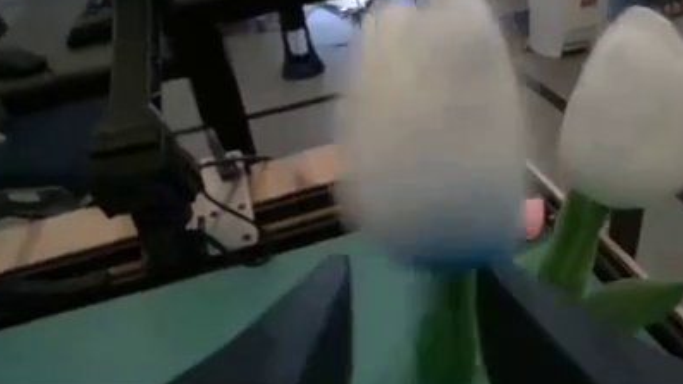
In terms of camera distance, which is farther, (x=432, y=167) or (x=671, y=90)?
(x=671, y=90)

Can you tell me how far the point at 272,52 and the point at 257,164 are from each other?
109.23 inches

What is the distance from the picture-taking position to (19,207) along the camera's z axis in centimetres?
146.9

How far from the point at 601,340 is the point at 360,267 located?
46.4 cm

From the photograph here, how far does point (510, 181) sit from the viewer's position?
9.3cm

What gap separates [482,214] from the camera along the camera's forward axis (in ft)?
0.309

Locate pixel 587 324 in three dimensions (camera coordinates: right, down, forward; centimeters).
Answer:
(3.4, 1.8, 7.5)

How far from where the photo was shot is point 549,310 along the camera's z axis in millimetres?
79

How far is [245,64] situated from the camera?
3.260 meters

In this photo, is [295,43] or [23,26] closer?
[23,26]

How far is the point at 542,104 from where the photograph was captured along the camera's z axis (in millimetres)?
2391

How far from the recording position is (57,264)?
1.940ft

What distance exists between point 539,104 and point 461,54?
2.483 m

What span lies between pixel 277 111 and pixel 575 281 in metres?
2.624

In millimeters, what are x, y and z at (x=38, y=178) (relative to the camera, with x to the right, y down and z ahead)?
(-729, -34, 1372)

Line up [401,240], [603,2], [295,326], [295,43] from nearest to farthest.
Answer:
[295,326] → [401,240] → [603,2] → [295,43]

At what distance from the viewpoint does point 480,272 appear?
0.102 meters
